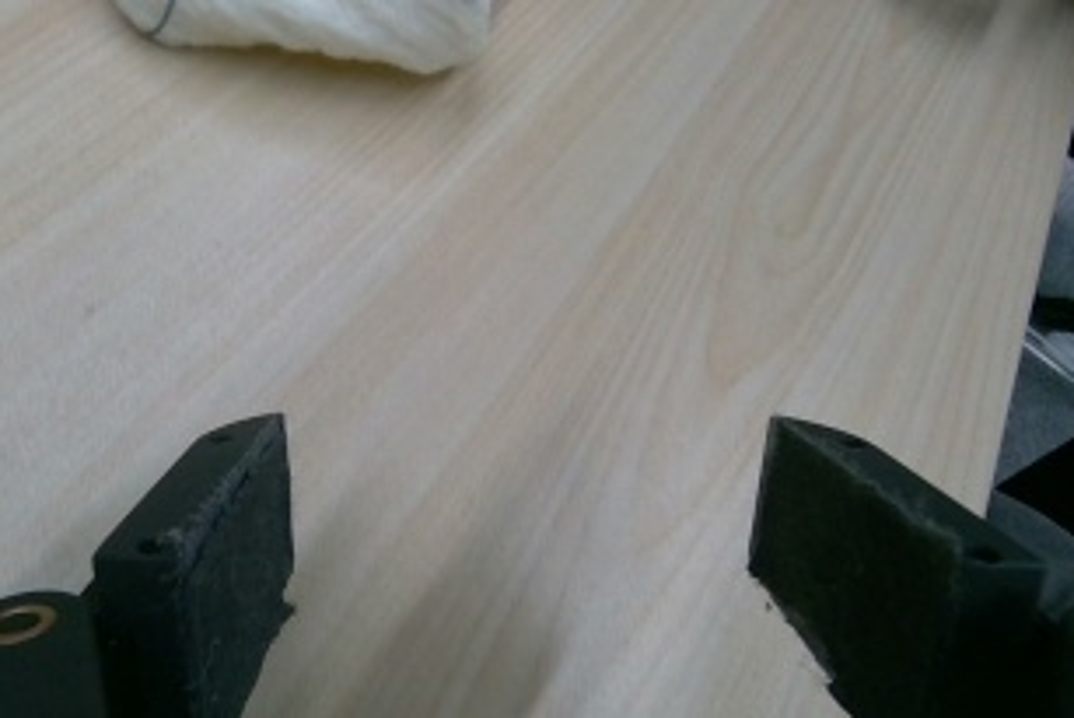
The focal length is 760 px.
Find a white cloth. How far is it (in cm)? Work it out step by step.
Location: (425, 36)
Opposite edges: (152, 36), (488, 36)
Size in the image = 488 - 152 = 336 px
Physical size ≈ 6.7 cm
Distance = focal length · physical size / size in the image = 760 · 6.7 / 336 = 15.2 cm
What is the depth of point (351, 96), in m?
0.16
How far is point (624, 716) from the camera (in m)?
0.13
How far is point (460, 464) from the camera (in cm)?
13.8
